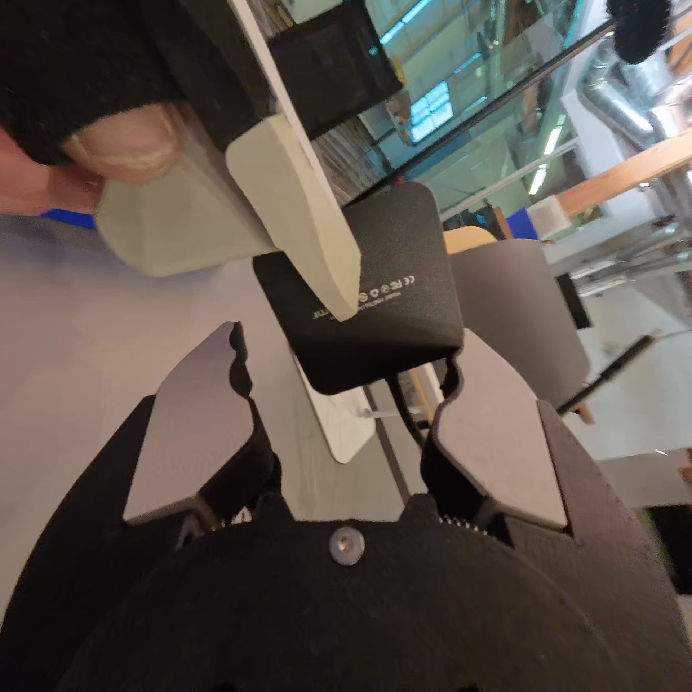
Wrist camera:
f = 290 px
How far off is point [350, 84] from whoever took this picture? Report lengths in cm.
107

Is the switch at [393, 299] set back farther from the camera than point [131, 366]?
no

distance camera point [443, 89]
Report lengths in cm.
492

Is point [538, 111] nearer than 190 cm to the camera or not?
no

